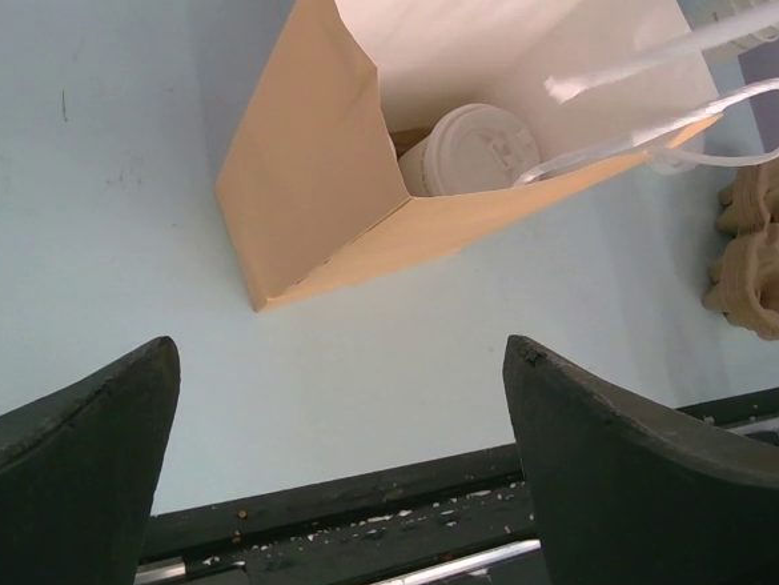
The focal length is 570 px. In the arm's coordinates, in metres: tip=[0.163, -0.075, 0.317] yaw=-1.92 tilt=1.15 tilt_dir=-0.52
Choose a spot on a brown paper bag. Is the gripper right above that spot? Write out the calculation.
Brown paper bag: pixel (470, 27)
Going straight down, the gripper lands at: (197, 395)
Gap right in the picture ~ 0.132 m
Gap up in the picture ~ 0.222 m
Picture right, in the arm's axes = (cos(yaw), sin(yaw)) = (cos(-1.92), sin(-1.92)) = (-0.342, -0.940)
Picture up, in the arm's axes = (-sin(yaw), cos(yaw)) = (0.940, -0.342)
Move = gap right * picture right + gap up * picture up = 0.132 * (-0.342, -0.940) + 0.222 * (0.940, -0.342) = (0.164, -0.200) m
Target = tip + move = (0.163, -0.075) + (0.164, -0.200) = (0.327, -0.275) m
Distance to move = sqrt(0.164**2 + (-0.200)**2) = 0.259 m
Lined up (within 0.02 m)? 0.259 >= 0.02, so no
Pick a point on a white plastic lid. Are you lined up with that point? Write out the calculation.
White plastic lid: pixel (482, 151)
Going straight down, the gripper lands at: (197, 395)
Gap right in the picture ~ 0.171 m
Gap up in the picture ~ 0.167 m
Picture right, in the arm's axes = (cos(yaw), sin(yaw)) = (cos(-1.92), sin(-1.92)) = (-0.342, -0.940)
Picture up, in the arm's axes = (-sin(yaw), cos(yaw)) = (0.940, -0.342)
Move = gap right * picture right + gap up * picture up = 0.171 * (-0.342, -0.940) + 0.167 * (0.940, -0.342) = (0.098, -0.218) m
Target = tip + move = (0.163, -0.075) + (0.098, -0.218) = (0.261, -0.293) m
Distance to move = sqrt(0.098**2 + (-0.218)**2) = 0.239 m
Lined up (within 0.02 m)? 0.239 >= 0.02, so no
